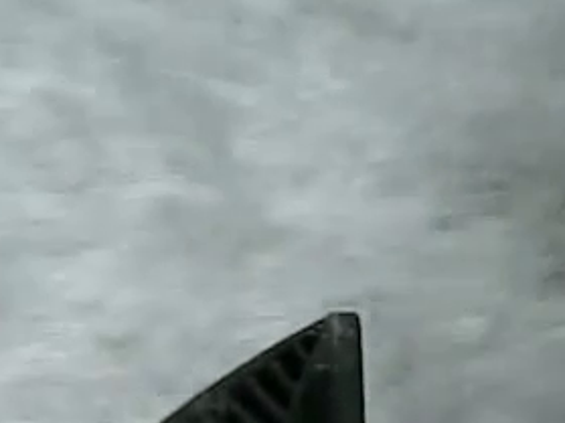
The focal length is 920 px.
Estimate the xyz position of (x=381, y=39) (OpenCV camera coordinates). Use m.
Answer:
(0.016, -0.029, 0.151)

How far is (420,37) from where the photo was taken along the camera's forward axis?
15.1 cm

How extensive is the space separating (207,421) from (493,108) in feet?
0.25

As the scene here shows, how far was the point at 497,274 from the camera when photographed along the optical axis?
6.35 inches

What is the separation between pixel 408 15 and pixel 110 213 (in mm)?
60

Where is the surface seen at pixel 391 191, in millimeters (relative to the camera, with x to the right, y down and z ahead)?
(19, -3, 158)

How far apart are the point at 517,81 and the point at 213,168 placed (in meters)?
0.05

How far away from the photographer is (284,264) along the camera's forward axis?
0.16 meters

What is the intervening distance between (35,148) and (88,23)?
0.02m

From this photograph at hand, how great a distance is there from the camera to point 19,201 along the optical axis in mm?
160

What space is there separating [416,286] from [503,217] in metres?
0.02

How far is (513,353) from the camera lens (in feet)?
0.54

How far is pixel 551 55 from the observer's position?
15.1 cm

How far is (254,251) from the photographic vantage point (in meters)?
0.16

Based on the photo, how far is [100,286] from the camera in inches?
6.46

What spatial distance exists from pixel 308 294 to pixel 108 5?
0.06 metres

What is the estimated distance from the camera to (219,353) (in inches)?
6.57

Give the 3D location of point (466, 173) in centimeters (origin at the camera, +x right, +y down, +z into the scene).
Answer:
(3.2, -0.7, 15.6)
